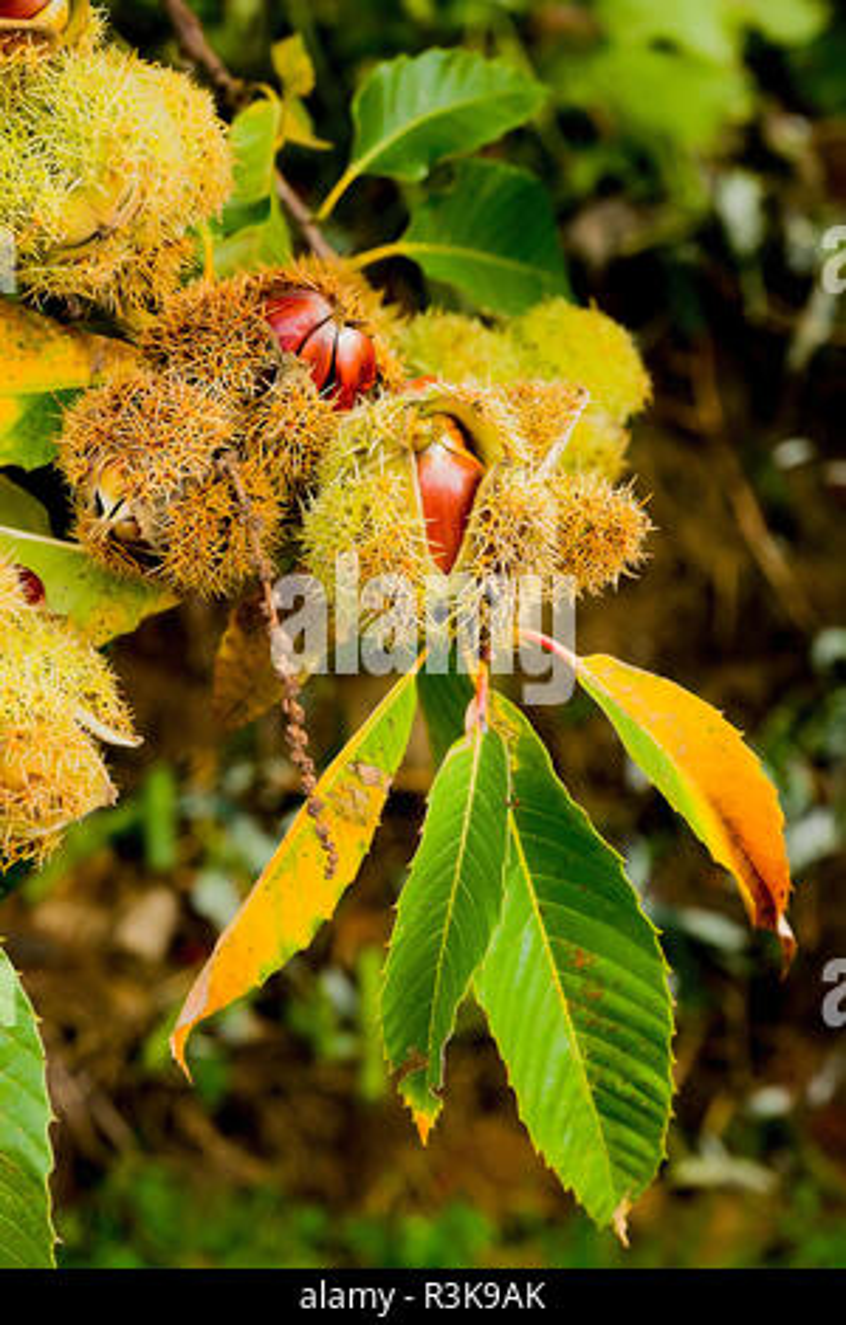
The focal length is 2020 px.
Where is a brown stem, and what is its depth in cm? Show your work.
Location: (286, 669)
Edges: (229, 455), (331, 878)
Size in the image = √((331 - 229)² + (878 - 455)²) = 435 px
Real size ≈ 9.6 cm
Distance from the camera = focal length × real size / size in the image = 2020 × 9.6 / 435 = 44.6 cm
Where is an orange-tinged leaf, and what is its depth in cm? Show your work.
Location: (305, 866)
Edges: (179, 1061), (418, 661)
Size in the image = √((418 - 179)² + (1061 - 661)²) = 466 px
Real size ≈ 10.9 cm
Distance from the camera = focal length × real size / size in the image = 2020 × 10.9 / 466 = 47.2 cm
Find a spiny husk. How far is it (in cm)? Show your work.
Location: (190, 475)
Edges: (74, 503), (325, 441)
Size in the image = √((325 - 74)² + (503 - 441)²) = 259 px
Real size ≈ 5.9 cm
Distance from the camera = focal length × real size / size in the image = 2020 × 5.9 / 259 = 46.0 cm
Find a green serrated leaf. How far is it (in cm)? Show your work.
Location: (579, 996)
Edges: (500, 697), (618, 1227)
Size in the image = √((618 - 500)² + (1227 - 697)²) = 543 px
Real size ≈ 13.1 cm
Distance from the camera = focal length × real size / size in the image = 2020 × 13.1 / 543 = 48.7 cm
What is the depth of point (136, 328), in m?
0.489
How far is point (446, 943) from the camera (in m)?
0.469
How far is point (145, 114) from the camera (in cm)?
46.0
